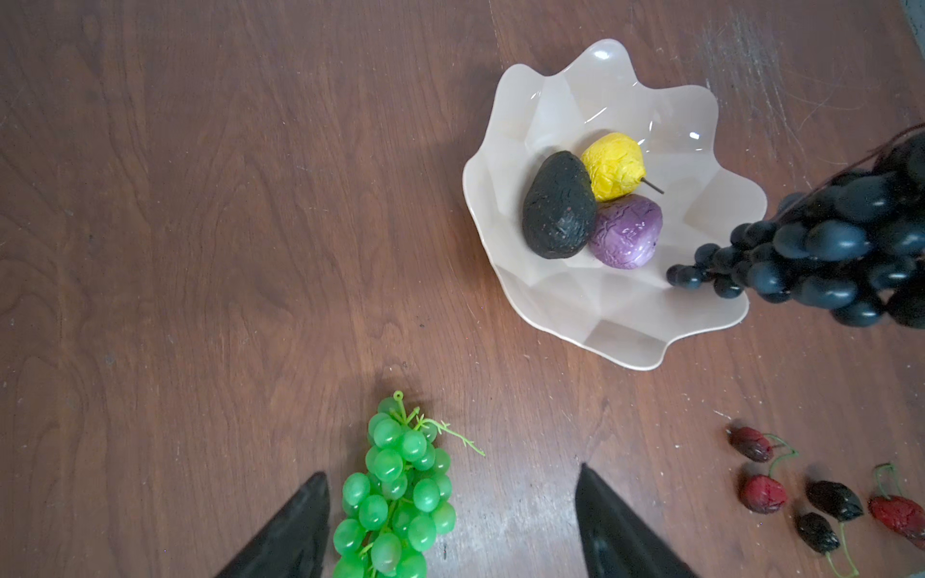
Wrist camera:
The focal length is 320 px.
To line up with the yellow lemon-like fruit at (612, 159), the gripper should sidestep right.
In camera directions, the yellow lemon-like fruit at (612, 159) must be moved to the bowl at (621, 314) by 0.8 cm right, 12.3 cm down and 0.0 cm forward.
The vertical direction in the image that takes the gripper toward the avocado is up.
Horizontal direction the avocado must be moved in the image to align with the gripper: left.
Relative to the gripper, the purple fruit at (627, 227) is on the right.
